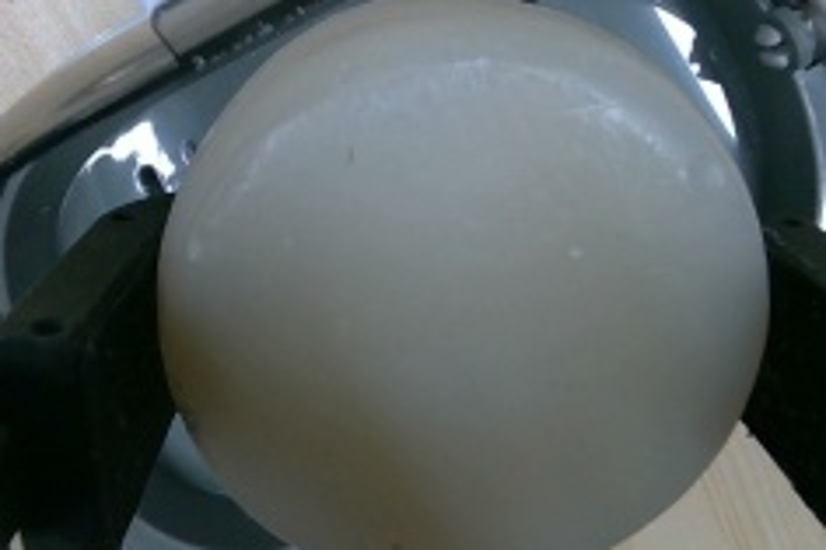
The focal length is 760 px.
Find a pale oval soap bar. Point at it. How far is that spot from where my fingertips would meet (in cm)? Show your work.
Where the fingertips would meet: pixel (436, 254), depth ≈ 11.2 cm
Pale oval soap bar: pixel (463, 250), depth ≈ 7.3 cm
Forward = object depth - fingertip depth = 7.3 - 11.2 = -3.9 cm
Right of the fingertips ≈ -0.1 cm
Down from the fingertips ≈ -0.3 cm
Straight-line distance = √(forward² + right² + down²) = √((-3.9)² + (-0.1)² + (-0.3)²) = 3.9 cm
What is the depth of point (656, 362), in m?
0.078
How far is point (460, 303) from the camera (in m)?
0.075
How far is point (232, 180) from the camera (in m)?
0.073
